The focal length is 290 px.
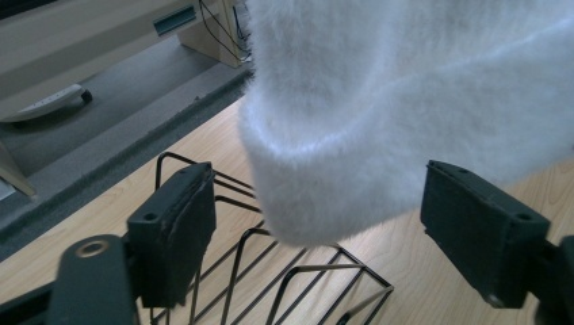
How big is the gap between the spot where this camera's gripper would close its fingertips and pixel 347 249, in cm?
24.0

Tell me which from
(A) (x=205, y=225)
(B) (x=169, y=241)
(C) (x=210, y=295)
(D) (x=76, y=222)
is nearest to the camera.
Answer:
(B) (x=169, y=241)

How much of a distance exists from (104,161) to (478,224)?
4.797 ft

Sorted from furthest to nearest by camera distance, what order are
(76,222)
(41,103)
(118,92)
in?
(118,92), (41,103), (76,222)

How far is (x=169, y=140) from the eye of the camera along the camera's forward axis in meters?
1.334

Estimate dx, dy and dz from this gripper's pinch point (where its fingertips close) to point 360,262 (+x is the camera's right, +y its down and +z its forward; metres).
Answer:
(0.070, 0.100, 0.203)

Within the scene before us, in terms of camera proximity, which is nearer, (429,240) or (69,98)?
(429,240)

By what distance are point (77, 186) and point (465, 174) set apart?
1441mm

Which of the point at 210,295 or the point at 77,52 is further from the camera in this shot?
the point at 77,52

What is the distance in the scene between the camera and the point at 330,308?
29.0cm

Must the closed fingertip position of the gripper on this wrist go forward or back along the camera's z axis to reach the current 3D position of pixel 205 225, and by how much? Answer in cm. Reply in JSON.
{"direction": "back", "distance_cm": 2.5}

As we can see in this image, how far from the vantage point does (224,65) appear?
1705mm

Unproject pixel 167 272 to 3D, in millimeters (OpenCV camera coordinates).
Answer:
(-28, 26, 68)

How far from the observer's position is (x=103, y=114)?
1495 mm

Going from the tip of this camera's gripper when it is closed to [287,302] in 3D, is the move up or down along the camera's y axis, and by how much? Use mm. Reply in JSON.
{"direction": "down", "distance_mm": 135}

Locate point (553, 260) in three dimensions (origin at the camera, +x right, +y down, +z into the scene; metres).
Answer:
(0.057, 0.021, 0.062)

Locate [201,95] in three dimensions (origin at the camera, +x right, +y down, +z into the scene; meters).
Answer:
(-0.450, -0.351, 1.532)

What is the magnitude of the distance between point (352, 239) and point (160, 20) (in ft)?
4.341

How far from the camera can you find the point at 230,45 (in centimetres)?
159.0

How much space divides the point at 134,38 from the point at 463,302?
1.404m

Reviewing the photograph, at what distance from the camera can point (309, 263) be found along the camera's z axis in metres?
0.322

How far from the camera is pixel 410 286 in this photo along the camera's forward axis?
29.7 cm

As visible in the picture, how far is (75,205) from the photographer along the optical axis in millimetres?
1138

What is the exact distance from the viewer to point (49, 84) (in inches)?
42.11

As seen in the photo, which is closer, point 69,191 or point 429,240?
point 429,240

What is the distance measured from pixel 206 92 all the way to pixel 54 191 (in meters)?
0.798

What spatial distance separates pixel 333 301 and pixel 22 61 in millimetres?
1263
